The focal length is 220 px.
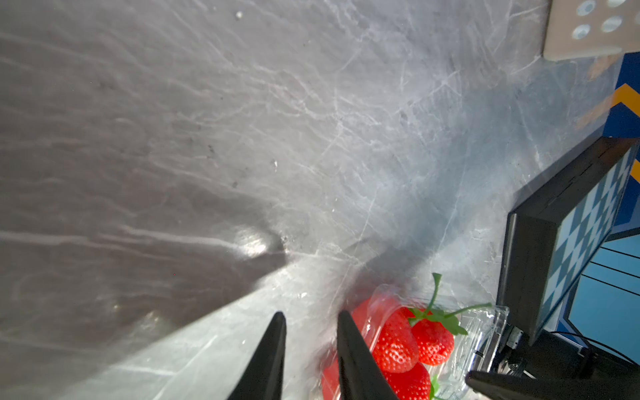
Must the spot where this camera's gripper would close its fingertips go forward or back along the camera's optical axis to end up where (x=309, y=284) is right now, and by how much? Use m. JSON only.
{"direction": "forward", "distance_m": 0.029}

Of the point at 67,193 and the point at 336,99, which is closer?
the point at 67,193

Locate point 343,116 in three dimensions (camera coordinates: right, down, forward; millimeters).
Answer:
(15, -38, 112)

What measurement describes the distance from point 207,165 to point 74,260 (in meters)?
0.05

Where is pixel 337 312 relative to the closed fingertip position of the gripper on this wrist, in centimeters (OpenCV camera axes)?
(1.5, 1.8, 4.6)

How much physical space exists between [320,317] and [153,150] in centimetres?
11.7

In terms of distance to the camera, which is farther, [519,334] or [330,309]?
[519,334]

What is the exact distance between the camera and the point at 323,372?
0.481 ft

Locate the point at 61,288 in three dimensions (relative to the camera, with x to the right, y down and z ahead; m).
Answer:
(-0.083, 0.028, 0.073)

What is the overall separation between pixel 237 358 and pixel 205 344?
20 mm

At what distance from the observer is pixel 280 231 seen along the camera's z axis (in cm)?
10.8

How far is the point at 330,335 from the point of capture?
0.14 meters

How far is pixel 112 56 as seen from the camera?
0.07 meters

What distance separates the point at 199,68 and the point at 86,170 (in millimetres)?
47

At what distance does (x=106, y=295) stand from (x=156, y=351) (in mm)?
31

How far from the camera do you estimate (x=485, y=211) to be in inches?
8.36

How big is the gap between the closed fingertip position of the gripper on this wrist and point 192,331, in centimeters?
5.4

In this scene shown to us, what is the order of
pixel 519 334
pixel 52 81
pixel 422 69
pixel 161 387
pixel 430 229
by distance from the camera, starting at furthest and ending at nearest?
pixel 519 334 > pixel 430 229 > pixel 422 69 > pixel 161 387 > pixel 52 81

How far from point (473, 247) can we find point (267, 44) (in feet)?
0.79

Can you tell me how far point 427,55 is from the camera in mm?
131

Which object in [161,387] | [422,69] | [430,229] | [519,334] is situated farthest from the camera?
[519,334]

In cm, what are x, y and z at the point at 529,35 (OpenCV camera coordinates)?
(17.5, -12.2, 18.1)

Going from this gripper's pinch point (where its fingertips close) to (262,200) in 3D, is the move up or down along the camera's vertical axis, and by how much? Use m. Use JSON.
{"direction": "up", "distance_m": 0.049}

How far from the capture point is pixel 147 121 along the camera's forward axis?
7.5cm

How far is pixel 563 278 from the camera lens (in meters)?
0.28

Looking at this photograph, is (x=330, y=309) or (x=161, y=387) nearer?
(x=161, y=387)

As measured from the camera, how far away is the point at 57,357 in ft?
0.25
